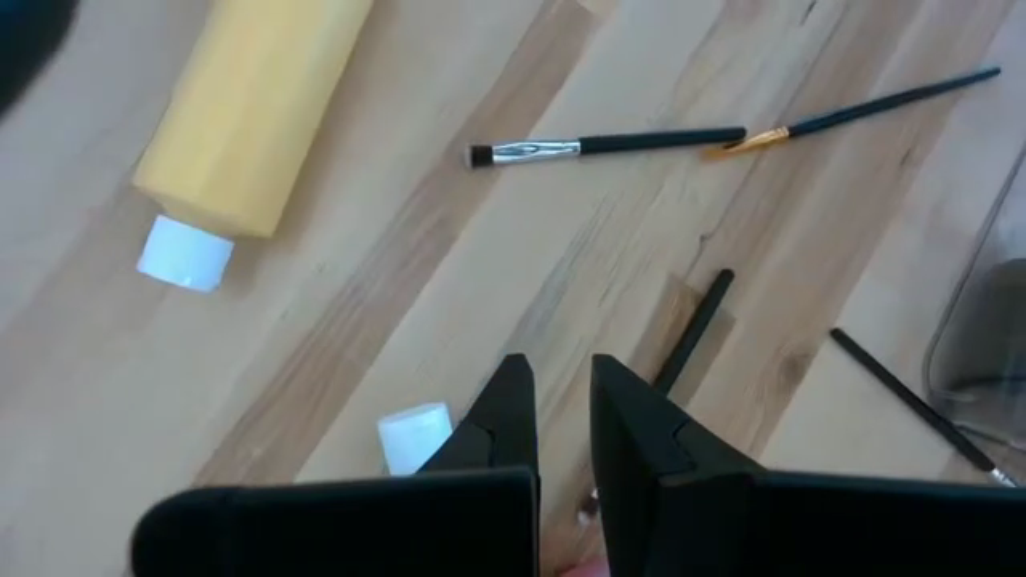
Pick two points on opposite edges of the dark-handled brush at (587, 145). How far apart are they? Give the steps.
Actual size ≈ 13.5 cm
Edge pixels: (465, 157), (746, 131)
Size in the image = √((746 − 465)² + (157 − 131)²) = 282 px
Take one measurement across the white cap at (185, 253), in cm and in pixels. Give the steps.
Actual size ≈ 2.2 cm
Edge pixels: (174, 283), (196, 228)
Size in the image = √((196 − 174)² + (283 − 228)²) = 59 px
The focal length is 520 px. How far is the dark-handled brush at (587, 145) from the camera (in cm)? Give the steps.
Depth = focal length × actual size / size in the image = 520 × 13.5 / 282 = 24.9 cm
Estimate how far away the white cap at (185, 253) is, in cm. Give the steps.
Depth = focal length × actual size / size in the image = 520 × 2.2 / 59 = 19.4 cm
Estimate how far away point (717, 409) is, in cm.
24.4
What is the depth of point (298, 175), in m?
0.227
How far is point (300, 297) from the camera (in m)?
0.224
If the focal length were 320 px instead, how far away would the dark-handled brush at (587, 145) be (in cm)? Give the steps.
Depth = focal length × actual size / size in the image = 320 × 13.5 / 282 = 15.3 cm
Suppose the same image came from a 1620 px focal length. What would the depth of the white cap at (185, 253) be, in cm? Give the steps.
Depth = focal length × actual size / size in the image = 1620 × 2.2 / 59 = 60.4 cm
